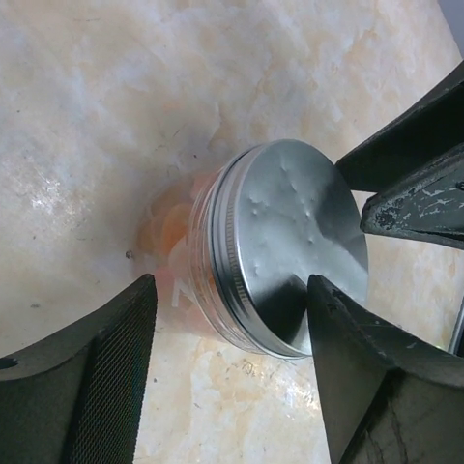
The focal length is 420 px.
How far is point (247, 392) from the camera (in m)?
0.229
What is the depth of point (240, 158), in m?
0.156
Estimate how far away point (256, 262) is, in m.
0.140
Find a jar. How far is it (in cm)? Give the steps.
Pixel: (249, 227)
Edges: (219, 168), (298, 357)
Apparent span = sqrt((298 - 219)^2 + (357 - 168)^2) = 205 px
Real span ≈ 7.4 cm
Depth = focal length * real span / apparent span = 420 * 7.4 / 205 = 15.2 cm
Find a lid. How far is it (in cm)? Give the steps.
Pixel: (286, 236)
Edges: (264, 144), (311, 352)
Apparent span = sqrt((311 - 264)^2 + (352 - 144)^2) = 213 px
Real span ≈ 7.7 cm
Depth = focal length * real span / apparent span = 420 * 7.7 / 213 = 15.2 cm
